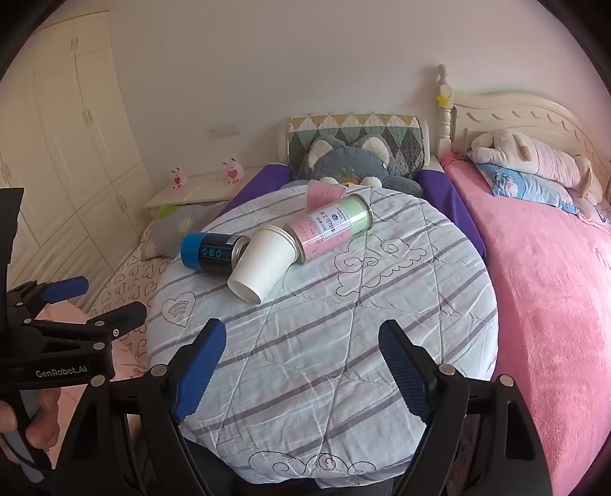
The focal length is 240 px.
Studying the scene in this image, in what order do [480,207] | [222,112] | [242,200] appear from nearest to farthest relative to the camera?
1. [480,207]
2. [242,200]
3. [222,112]

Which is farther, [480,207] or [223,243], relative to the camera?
[480,207]

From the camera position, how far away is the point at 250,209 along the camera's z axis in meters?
0.519

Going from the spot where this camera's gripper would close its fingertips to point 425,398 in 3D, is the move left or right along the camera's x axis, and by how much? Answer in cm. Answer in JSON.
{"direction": "right", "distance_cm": 4.1}

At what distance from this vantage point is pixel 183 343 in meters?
0.279

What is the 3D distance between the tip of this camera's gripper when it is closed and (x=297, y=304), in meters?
0.178

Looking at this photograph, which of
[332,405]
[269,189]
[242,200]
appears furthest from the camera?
[269,189]

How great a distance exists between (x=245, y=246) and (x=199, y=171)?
1570 mm

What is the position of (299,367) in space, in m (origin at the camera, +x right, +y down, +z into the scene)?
(-0.001, 0.116, 0.239)

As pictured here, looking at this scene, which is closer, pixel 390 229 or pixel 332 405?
pixel 332 405

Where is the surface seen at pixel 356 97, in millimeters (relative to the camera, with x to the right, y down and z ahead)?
(294, -863, 995)

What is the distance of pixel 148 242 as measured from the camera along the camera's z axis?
1.217m

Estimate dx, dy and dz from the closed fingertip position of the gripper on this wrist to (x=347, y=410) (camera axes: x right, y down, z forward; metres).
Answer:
(0.044, 0.108, 0.064)

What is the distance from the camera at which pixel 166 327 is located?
0.301 m

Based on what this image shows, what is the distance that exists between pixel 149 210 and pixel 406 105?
1827mm

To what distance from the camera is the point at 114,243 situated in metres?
1.484

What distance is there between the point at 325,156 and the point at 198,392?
104.4cm

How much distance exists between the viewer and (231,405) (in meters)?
0.213

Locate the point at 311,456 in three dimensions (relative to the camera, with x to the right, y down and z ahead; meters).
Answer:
(0.010, 0.184, 0.166)

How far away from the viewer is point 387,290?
0.298m

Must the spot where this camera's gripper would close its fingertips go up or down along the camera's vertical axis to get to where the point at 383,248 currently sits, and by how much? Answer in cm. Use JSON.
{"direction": "up", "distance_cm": 5.7}

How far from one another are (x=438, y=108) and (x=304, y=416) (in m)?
1.352

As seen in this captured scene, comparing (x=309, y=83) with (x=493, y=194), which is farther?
(x=309, y=83)

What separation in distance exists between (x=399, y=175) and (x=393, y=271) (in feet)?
2.736

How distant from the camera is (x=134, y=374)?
0.518 meters

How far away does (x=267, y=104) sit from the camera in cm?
114.4

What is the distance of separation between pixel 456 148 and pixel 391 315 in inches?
47.37
